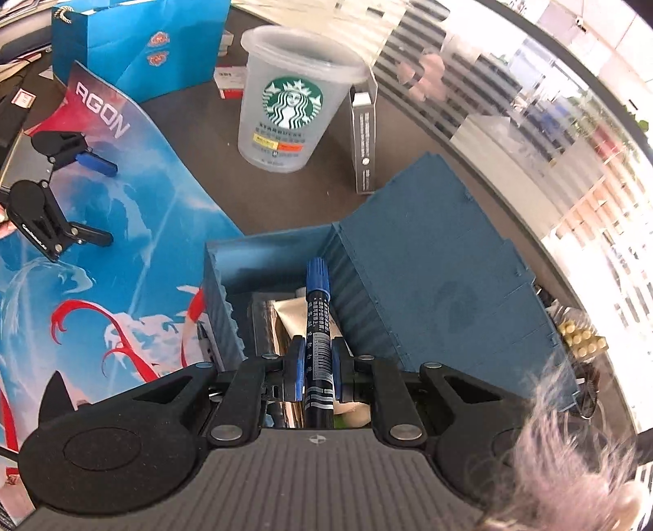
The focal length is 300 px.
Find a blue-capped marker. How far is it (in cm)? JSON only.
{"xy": [317, 310], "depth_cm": 13.4}
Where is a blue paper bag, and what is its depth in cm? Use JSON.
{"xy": [138, 44], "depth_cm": 30.1}
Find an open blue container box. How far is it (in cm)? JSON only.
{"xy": [429, 261], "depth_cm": 20.1}
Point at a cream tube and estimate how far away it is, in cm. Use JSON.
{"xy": [291, 316], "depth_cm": 22.9}
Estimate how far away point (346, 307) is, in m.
0.258
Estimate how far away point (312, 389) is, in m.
0.099
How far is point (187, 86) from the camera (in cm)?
45.8
